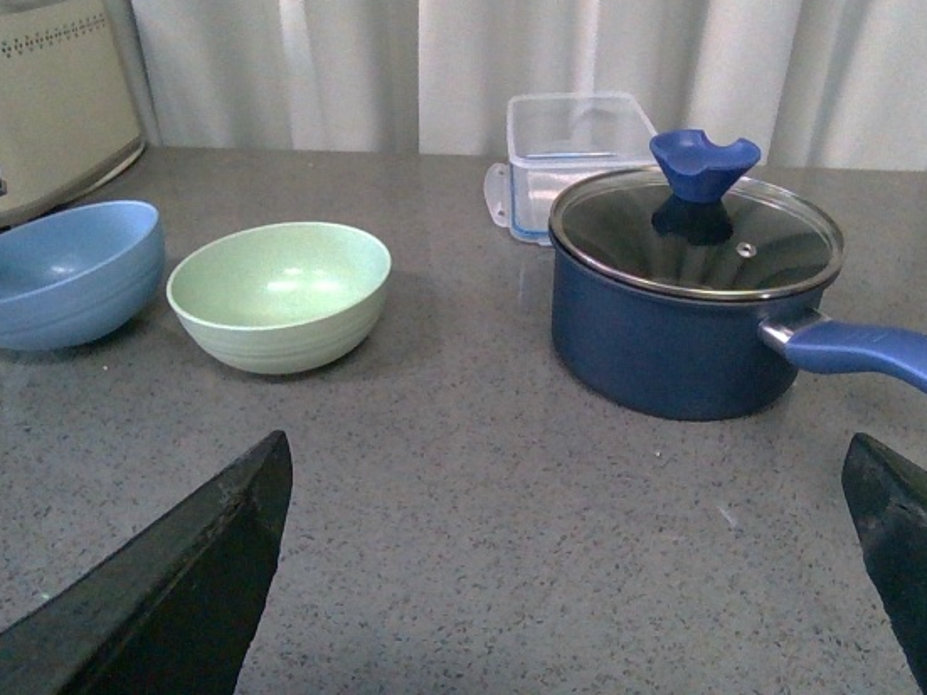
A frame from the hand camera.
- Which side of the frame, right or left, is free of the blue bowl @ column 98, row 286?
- Right
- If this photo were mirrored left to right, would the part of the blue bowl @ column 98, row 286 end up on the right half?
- Yes
